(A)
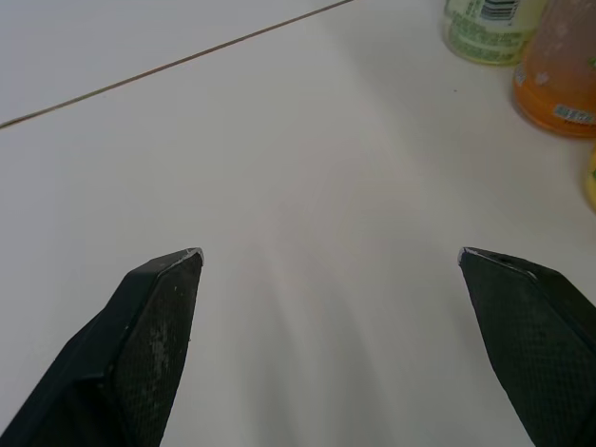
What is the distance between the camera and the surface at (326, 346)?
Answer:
The camera sees the surface at (326, 346) at a depth of 5.6 inches.
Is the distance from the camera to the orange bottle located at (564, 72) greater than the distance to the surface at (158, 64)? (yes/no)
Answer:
No
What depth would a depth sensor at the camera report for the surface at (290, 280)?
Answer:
The surface at (290, 280) sits 6.2 inches from the camera.
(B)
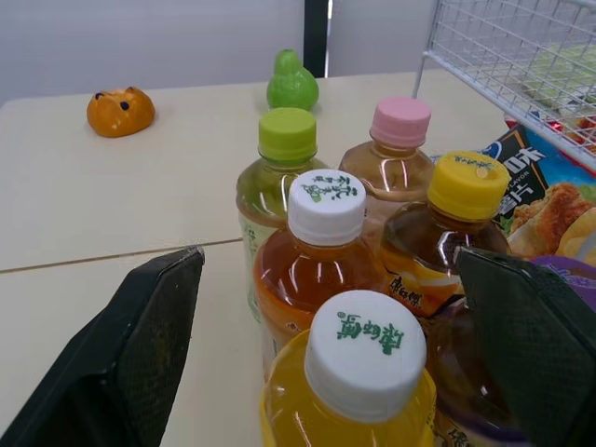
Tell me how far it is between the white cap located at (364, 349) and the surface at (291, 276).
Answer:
The Euclidean distance from the white cap located at (364, 349) to the surface at (291, 276) measures 2.7 inches.
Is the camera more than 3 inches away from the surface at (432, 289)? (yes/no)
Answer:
Yes
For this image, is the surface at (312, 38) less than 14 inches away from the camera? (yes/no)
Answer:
No
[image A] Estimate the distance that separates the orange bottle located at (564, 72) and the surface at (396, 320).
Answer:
The segment joining the orange bottle located at (564, 72) and the surface at (396, 320) has a length of 5.2 inches.
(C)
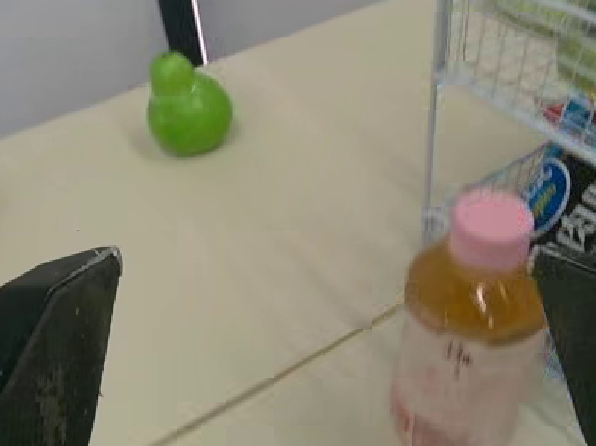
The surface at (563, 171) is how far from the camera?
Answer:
Measured from the camera, the surface at (563, 171) is 13.0 inches away.
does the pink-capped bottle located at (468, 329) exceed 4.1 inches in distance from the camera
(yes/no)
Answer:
Yes
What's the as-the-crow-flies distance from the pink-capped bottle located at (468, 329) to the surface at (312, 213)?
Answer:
A string stretched from the pink-capped bottle located at (468, 329) to the surface at (312, 213) would measure 9.1 inches.
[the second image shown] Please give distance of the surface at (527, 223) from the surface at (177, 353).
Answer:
The surface at (527, 223) and the surface at (177, 353) sit about 9.3 inches from each other.
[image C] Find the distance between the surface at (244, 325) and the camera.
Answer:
The distance between the lens and the surface at (244, 325) is 15.0 inches.
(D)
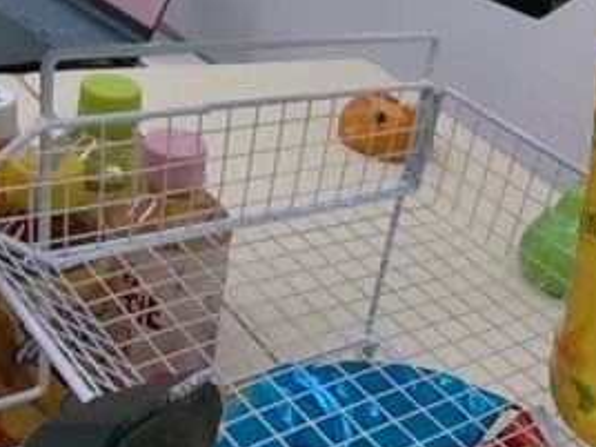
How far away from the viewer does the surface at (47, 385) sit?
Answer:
Measured from the camera, the surface at (47, 385) is 15.1 inches away.
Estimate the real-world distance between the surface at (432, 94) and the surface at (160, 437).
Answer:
The vector from the surface at (432, 94) to the surface at (160, 437) has a length of 12.7 inches.
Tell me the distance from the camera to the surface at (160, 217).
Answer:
The estimated depth of the surface at (160, 217) from the camera is 15.3 inches.
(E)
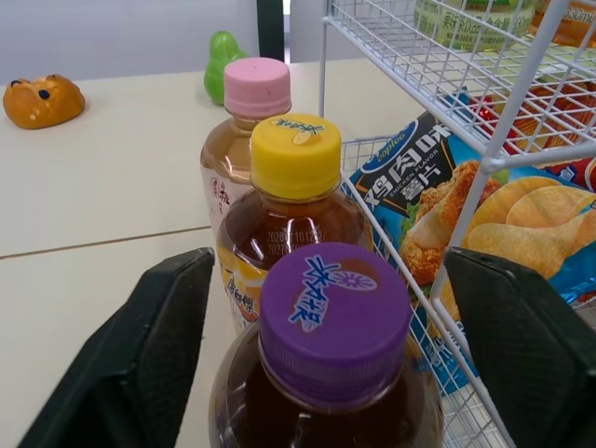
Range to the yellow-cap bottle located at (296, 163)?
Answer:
The yellow-cap bottle located at (296, 163) appears at a camera distance of 4.3 inches.
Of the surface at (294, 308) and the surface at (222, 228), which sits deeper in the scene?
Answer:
Ranking the surface at (294, 308) and the surface at (222, 228) by depth, the farther comes out as the surface at (222, 228).
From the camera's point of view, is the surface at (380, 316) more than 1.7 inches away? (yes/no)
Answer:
Yes
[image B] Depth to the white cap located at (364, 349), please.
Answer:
The distance between the lens and the white cap located at (364, 349) is 3.3 inches.
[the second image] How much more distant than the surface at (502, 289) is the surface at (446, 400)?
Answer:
The depth of the surface at (446, 400) minus the depth of the surface at (502, 289) comes out to 1.7 inches.
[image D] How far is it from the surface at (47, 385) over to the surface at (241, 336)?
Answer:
Going straight from the surface at (47, 385) to the surface at (241, 336) covers 6.3 inches.
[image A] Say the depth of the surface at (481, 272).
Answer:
Seen from the camera, the surface at (481, 272) lies at a depth of 3.5 inches.
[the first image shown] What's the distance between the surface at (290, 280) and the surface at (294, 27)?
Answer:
The surface at (290, 280) and the surface at (294, 27) sit about 6.9 inches from each other.
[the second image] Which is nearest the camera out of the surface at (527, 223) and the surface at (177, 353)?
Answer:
When the surface at (527, 223) and the surface at (177, 353) are compared by distance to the camera, the closer is the surface at (177, 353).
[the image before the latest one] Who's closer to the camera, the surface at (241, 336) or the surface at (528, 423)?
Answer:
Checking the surface at (241, 336) against the surface at (528, 423), the one with less depth is the surface at (528, 423).
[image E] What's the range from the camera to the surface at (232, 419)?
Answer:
The surface at (232, 419) lies at roughly 3.2 inches from the camera.
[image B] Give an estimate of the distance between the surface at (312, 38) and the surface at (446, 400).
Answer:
The straight-line distance between the surface at (312, 38) and the surface at (446, 400) is 29.2 inches.
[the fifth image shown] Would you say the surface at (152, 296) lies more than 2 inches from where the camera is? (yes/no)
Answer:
Yes
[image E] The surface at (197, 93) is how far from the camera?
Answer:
Looking through the camera, the surface at (197, 93) is about 20.5 inches away.
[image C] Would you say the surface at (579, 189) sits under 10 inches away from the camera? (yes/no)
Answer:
No
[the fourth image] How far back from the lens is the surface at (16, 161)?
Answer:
The depth at the surface at (16, 161) is 12.5 inches.
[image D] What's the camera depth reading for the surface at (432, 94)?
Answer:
From the look of it, the surface at (432, 94) is 15.3 inches from the camera.
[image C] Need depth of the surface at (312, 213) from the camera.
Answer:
The range from the camera to the surface at (312, 213) is 17.8 inches.
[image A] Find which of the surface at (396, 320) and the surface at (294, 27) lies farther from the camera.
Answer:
When the surface at (396, 320) and the surface at (294, 27) are compared by camera distance, the farther is the surface at (294, 27).
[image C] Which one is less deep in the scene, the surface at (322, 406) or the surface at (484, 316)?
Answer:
Between the surface at (322, 406) and the surface at (484, 316), the one closer to the camera is the surface at (484, 316).
